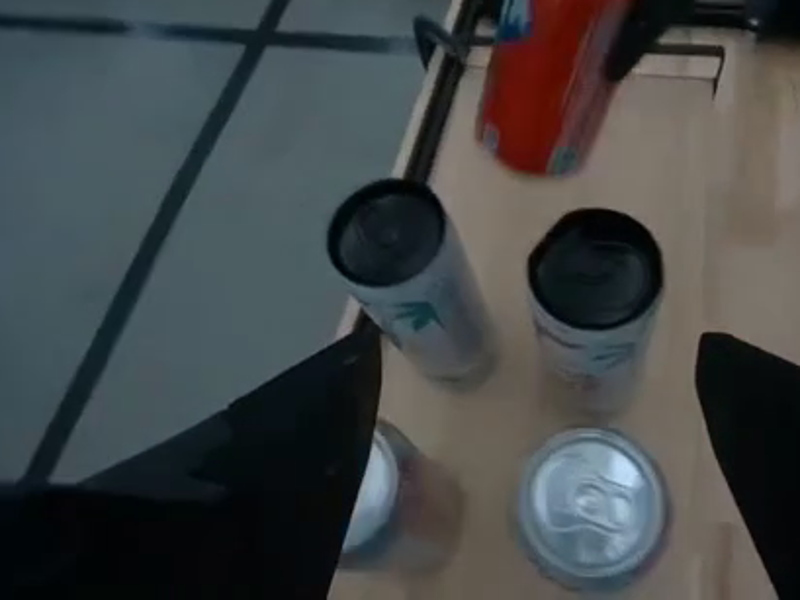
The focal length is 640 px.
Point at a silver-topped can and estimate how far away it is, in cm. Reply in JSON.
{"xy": [591, 503], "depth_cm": 24.1}
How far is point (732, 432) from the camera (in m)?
0.095
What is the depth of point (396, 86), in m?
1.883
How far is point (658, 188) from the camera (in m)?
0.446
